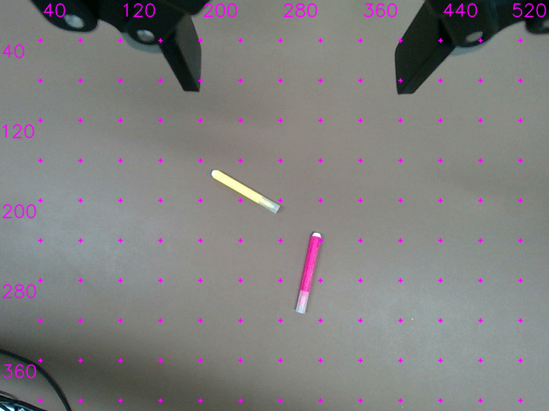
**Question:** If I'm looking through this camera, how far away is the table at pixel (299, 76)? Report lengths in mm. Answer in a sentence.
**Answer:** The camera is 606 millimetres from the table at pixel (299, 76).

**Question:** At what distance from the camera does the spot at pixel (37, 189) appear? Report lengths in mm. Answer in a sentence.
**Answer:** It's about 599 millimetres away.

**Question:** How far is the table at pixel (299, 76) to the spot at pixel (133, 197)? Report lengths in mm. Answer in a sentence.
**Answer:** It comes to 370 millimetres.

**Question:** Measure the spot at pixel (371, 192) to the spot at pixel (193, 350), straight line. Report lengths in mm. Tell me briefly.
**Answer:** About 398 millimetres, straight-line.

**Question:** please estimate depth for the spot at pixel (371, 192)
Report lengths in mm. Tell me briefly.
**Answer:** Approximately 569 millimetres.

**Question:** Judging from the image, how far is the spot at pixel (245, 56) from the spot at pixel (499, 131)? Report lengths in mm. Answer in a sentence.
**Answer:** It's about 471 millimetres.

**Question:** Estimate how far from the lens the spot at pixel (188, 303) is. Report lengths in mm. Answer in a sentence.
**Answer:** The spot at pixel (188, 303) sits about 557 millimetres away.

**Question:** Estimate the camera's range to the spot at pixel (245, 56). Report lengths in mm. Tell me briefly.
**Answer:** Somewhere near 617 millimetres.

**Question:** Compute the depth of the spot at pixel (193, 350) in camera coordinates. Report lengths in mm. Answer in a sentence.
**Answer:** It's 546 millimetres away.

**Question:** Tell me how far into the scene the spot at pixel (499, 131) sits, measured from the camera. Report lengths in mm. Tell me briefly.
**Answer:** Roughly 572 millimetres.

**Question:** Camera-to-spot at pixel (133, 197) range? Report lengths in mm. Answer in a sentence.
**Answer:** I'd estimate 588 millimetres.

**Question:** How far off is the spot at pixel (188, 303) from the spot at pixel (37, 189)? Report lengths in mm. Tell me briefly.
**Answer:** 350 millimetres

